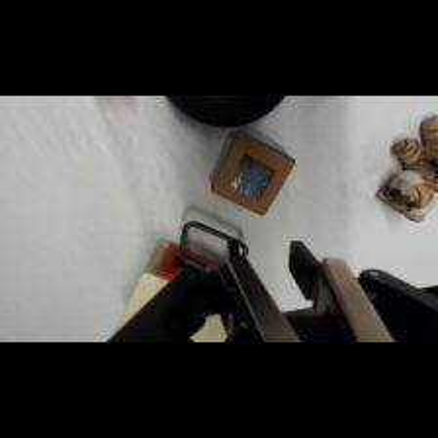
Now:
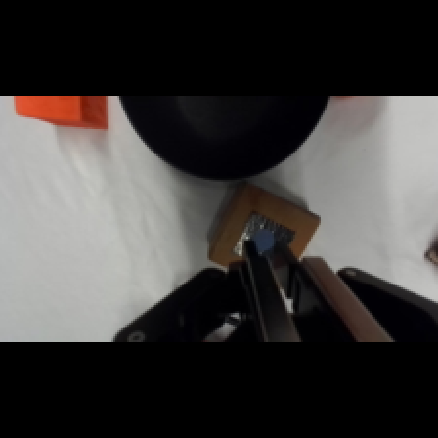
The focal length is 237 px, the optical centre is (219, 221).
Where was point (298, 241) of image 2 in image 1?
[277, 178]
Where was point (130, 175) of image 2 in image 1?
[150, 125]
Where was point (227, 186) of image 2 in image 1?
[226, 136]
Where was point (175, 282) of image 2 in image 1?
[184, 214]
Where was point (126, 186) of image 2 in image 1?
[147, 135]
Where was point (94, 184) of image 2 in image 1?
[122, 133]
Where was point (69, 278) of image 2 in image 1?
[102, 209]
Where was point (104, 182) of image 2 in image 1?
[130, 131]
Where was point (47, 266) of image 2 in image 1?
[85, 199]
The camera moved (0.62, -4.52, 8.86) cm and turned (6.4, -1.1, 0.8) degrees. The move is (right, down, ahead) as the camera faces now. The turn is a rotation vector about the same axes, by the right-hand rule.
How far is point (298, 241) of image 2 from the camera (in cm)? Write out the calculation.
In image 1: (277, 178)
Lens distortion: small
Corrected for the turn = (277, 178) rotated by (-6.4, 1.1, -0.8) degrees = (281, 204)
Disparity in y = 204 - 241 = -37 px
Pixels from centre = 204 - 221 = -17 px
Depth = (focal length * move down - pixels from centre * move ahead) / disparity = (237 * (-4.52) - (-17) * 8.86) / (-37) = (-1071.24 - (-150.62)) / (-37) = -920.62 / (-37) = 24.9 cm
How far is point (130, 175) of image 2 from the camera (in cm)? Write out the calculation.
In image 1: (150, 125)
Lens distortion: small
Corrected for the turn = (150, 125) rotated by (-6.4, 1.1, -0.8) degrees = (156, 156)
Disparity in x = 156 - 130 = 26 px
Pixels from centre = 156 - 219 = -63 px
Depth = (focal length * move right - pixels from centre * move ahead) / disparity = (237 * 0.62 - (-63) * 8.86) / 26 = (146.94 - (-558.18)) / 26 = 705.12 / 26 = 27.1 cm
